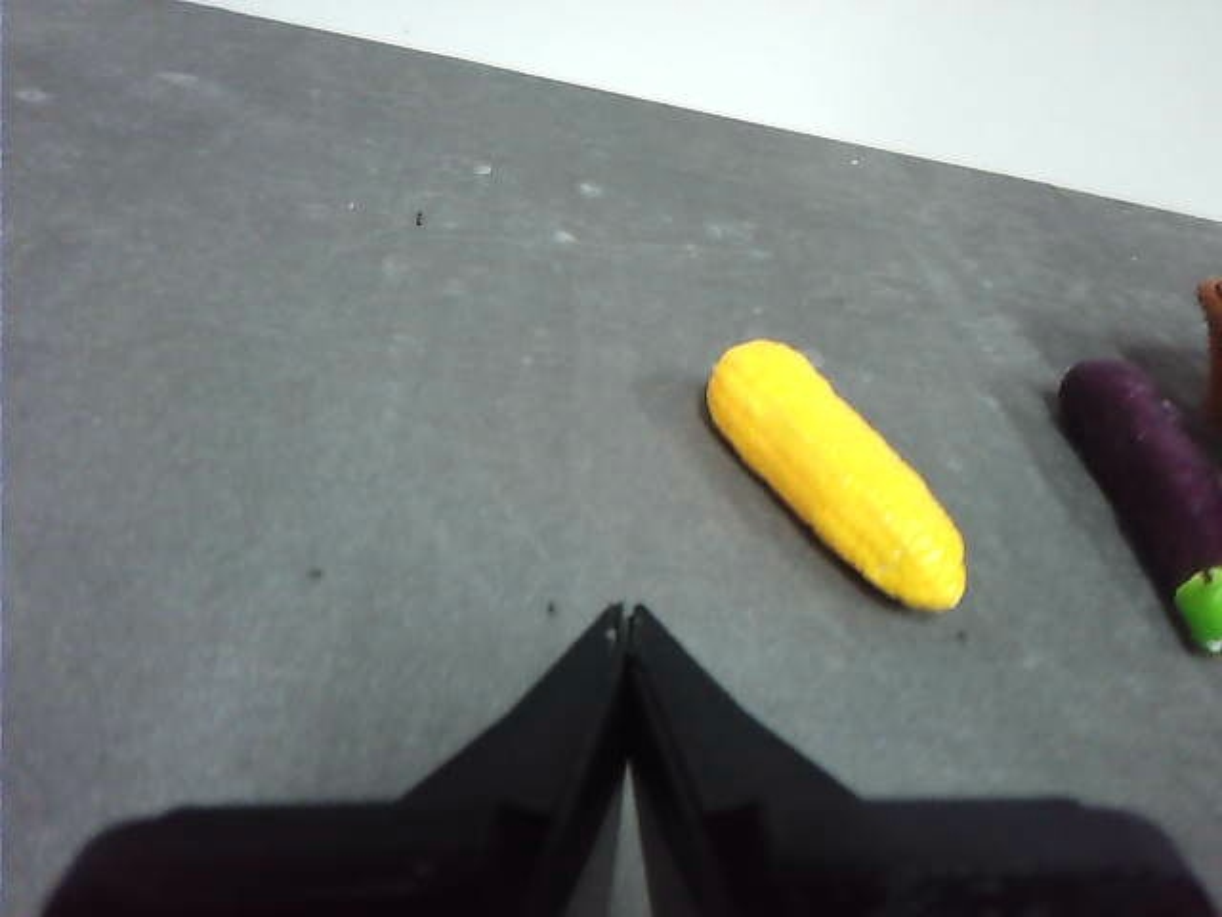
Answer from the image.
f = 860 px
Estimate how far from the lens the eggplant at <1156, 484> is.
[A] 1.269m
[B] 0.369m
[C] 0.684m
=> B
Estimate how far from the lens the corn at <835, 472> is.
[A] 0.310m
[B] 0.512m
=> A
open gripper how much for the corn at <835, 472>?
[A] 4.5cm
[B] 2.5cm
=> A
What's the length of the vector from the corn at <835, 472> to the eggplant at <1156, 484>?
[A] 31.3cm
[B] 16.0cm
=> B
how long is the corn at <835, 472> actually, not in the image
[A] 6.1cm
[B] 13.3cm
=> B
